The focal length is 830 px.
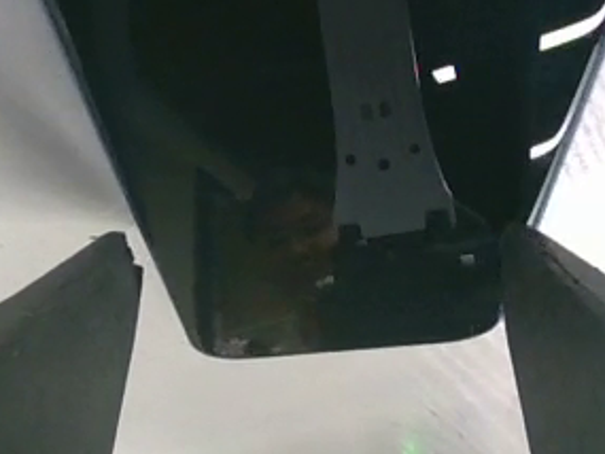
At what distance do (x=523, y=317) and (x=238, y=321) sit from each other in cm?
7.4

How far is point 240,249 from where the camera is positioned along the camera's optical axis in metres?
0.158

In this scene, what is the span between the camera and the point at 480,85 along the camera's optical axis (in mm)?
120

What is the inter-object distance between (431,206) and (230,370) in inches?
3.82

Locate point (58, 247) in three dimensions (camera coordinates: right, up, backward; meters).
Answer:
(-0.048, -0.004, -0.164)

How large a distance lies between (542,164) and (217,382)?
0.125 m

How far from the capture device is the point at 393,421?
0.886 ft

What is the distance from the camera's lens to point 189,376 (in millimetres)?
228

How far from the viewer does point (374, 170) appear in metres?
0.137

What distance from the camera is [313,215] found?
14.8 cm

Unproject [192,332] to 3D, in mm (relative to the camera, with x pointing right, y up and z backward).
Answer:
(-25, -23, -189)

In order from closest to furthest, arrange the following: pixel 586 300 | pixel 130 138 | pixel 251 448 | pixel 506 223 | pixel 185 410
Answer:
pixel 586 300
pixel 130 138
pixel 506 223
pixel 185 410
pixel 251 448

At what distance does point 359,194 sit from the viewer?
0.143 m

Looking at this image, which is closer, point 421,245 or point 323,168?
point 323,168

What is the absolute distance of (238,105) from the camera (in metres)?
0.121

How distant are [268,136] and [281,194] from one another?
16 millimetres

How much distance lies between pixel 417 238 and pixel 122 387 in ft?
0.193

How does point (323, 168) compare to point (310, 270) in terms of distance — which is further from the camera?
point (310, 270)

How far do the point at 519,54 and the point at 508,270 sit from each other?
1.56 inches

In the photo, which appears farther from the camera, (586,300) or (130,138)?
(130,138)

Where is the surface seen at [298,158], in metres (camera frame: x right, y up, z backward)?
(-0.001, 0.011, -0.133)

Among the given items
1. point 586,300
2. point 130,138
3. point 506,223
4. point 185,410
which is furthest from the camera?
point 185,410

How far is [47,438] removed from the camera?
104 millimetres
